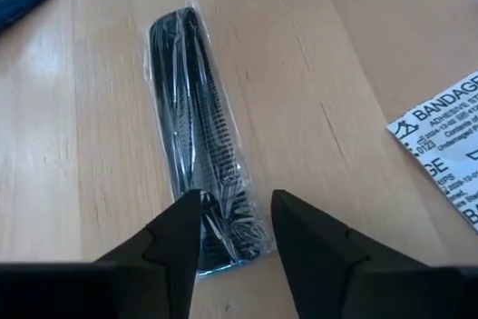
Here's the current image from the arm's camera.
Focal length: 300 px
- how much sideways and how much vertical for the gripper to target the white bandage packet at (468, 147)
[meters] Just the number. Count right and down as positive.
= 0.069, -0.025
